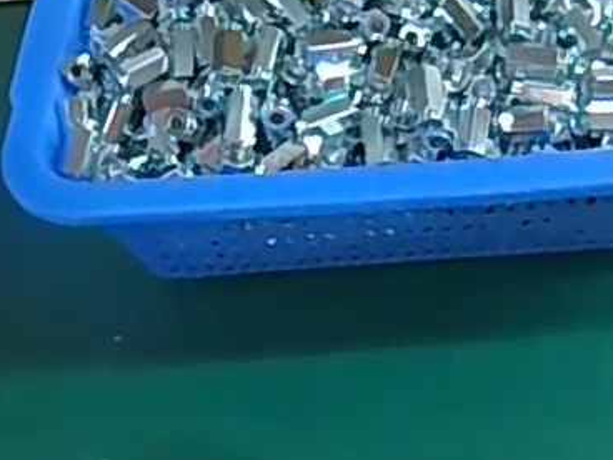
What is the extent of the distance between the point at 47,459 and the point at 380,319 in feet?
0.454

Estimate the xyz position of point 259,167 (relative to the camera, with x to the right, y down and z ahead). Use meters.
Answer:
(-0.016, -0.022, 0.344)

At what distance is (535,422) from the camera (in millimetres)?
375

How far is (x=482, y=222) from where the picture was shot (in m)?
0.368

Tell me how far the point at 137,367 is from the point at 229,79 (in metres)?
0.132

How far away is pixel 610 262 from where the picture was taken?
40.8 cm

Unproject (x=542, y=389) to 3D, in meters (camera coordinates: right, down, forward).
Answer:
(0.091, 0.061, 0.382)

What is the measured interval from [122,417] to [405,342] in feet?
0.377

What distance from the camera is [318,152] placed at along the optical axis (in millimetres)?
344

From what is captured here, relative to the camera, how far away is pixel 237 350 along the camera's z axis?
0.411 metres

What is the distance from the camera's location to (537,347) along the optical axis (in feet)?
1.285

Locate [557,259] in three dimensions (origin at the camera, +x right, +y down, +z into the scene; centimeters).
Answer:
(10.5, 1.2, 41.0)

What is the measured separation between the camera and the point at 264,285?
16.58 inches

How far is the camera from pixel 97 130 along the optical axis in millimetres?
363

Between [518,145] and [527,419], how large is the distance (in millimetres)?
108

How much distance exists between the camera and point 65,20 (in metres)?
0.397

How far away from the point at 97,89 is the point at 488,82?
0.482 feet
